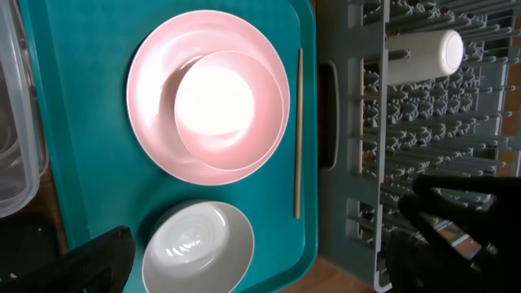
left/right shift for the pink plate at pixel x=201, y=32 ... Left by 64 mm.
left/right shift for the pink bowl at pixel x=229, y=107 ... Left by 37 mm.
left/right shift for the teal tray at pixel x=87, y=33 ... Left by 157 mm.
fingertip approach offset of the pink plate at pixel x=201, y=32 ... 234 mm.
forward distance from fingertips along the gripper's axis to the pink bowl at pixel x=229, y=107 ... 228 mm.
